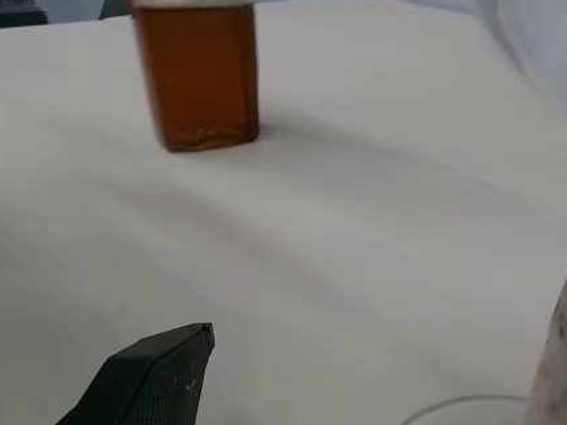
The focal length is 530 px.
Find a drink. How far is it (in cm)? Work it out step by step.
Position in the image: (199, 45)
Opposite edges: (194, 2), (200, 148)
Size in pixels = √((200 - 194)² + (148 - 2)²) = 146 px
Real size ≈ 6.7 cm
Distance = focal length · real size / size in pixels = 530 · 6.7 / 146 = 24.3 cm
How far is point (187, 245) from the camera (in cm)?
19.1
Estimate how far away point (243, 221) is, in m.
0.207
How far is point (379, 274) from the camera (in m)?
0.178
